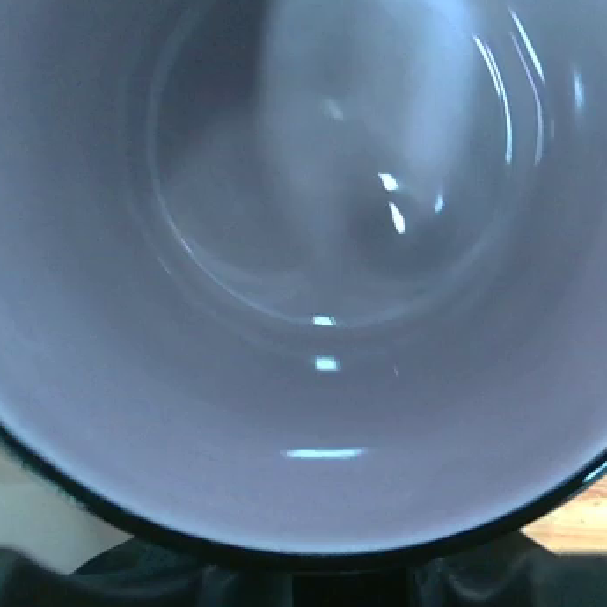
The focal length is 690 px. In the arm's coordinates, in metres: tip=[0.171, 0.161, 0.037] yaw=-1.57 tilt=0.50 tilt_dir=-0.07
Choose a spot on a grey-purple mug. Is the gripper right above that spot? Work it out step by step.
Grey-purple mug: at (321, 248)
Going straight down, the gripper lands at: (350, 440)
Offset right in the picture ≈ -0.006 m
Offset up in the picture ≈ 0.042 m
Picture right, in the arm's axes = (cos(yaw), sin(yaw)) = (cos(-1.57), sin(-1.57)) = (0.001, -1.000)
Picture up, in the arm's axes = (-sin(yaw), cos(yaw)) = (1.000, 0.001)
Move = offset right × picture right + offset up × picture up = -0.006 × (0.001, -1.000) + 0.042 × (1.000, 0.001) = (0.042, 0.006) m
New position = tip + move = (0.171, 0.161) + (0.042, 0.006) = (0.213, 0.167) m
Length of the move = √(0.042² + 0.006²) = 0.042 m
Lined up (within 0.02 m)? 0.042 ≥ 0.02, so no
